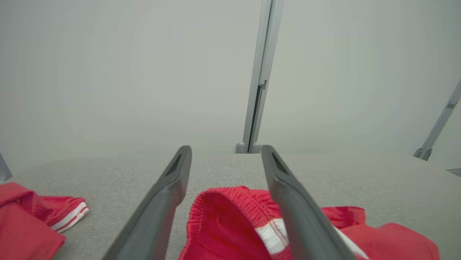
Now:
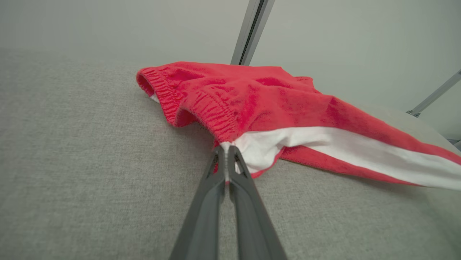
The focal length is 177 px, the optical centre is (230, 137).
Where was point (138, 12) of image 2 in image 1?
[176, 120]
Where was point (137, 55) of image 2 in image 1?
[175, 147]
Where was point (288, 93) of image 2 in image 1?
hidden
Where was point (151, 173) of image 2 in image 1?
hidden
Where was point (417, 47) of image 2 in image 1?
[393, 98]
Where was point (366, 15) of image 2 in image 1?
[337, 89]
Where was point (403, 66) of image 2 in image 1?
[390, 114]
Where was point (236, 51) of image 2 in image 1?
[246, 131]
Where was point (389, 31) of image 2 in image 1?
[362, 94]
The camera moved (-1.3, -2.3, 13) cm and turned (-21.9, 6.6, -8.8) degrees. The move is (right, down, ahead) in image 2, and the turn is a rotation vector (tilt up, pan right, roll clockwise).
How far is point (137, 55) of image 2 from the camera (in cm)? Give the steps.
Match in image 1: (175, 147)
Lens distortion: small
Without the rotation = (175, 147) rotated by (21.9, -6.6, 8.8) degrees = (152, 65)
Shift in x = 152 - 137 = 15 px
Pixels from centre = 152 - 230 = -78 px
Depth = (focal length * move right - pixels from centre * move ahead) / shift = (177 * (-1.3) - (-78) * 13) / 15 = (-230.1 - (-1014)) / 15 = 783.9 / 15 = 52.3 cm
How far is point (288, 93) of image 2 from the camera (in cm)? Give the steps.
Match in image 1: hidden, so can't triangulate
Depth by eye ≈ 15.6 cm
